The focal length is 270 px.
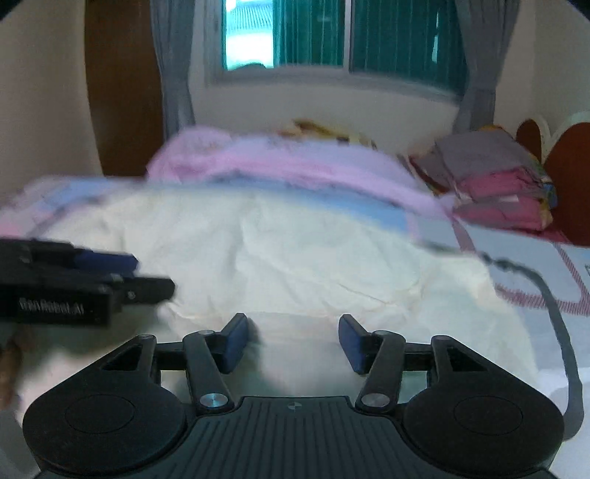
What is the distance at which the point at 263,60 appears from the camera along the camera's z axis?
1.422 meters

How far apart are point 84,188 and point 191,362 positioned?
24.83 inches

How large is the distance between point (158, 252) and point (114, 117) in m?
2.216

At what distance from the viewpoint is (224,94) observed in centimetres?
152.4

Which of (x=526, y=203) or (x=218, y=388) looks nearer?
(x=218, y=388)

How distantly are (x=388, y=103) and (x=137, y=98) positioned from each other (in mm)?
1750

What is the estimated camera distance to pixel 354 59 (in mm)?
1319

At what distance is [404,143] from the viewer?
150.4 cm

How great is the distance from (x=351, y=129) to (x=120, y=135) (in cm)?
178.7

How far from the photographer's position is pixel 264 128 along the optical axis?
161.1 centimetres

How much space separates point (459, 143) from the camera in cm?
116.0

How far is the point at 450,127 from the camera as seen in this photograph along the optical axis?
1.379 m

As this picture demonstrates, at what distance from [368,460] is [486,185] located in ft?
3.932

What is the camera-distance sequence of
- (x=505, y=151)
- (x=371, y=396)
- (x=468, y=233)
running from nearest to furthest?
(x=371, y=396)
(x=468, y=233)
(x=505, y=151)

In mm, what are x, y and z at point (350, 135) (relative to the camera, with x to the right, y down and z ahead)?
(307, -663, 1404)

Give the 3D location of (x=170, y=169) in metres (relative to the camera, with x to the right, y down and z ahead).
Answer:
(-0.281, -0.192, 0.552)

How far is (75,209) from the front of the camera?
401mm

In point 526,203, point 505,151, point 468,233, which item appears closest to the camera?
point 468,233

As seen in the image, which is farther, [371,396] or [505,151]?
[505,151]

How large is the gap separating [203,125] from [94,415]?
76.50 inches

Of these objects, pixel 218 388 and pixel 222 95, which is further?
pixel 222 95

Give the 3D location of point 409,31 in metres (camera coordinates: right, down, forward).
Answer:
(0.677, -1.335, 1.122)

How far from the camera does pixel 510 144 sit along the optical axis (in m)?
0.959
